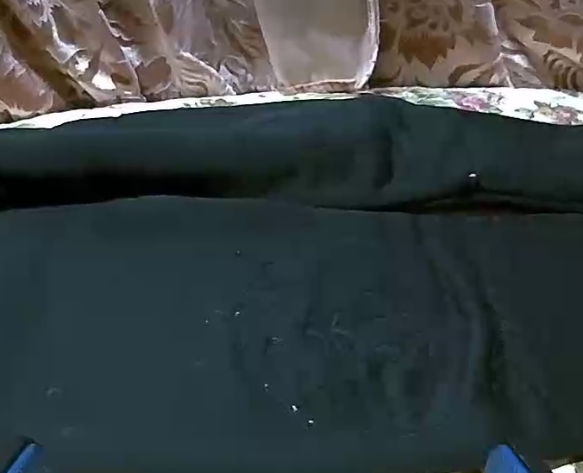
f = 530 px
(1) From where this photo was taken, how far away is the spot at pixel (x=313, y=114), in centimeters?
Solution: 36.7 cm
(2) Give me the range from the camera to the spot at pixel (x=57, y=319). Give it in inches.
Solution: 10.1 in
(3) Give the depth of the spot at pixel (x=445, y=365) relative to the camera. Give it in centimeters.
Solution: 23.5 cm
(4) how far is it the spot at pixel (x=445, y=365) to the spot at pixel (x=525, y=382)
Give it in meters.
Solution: 0.041 m
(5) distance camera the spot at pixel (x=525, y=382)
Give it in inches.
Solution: 8.9 in
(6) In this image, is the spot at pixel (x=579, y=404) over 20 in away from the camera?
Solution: no
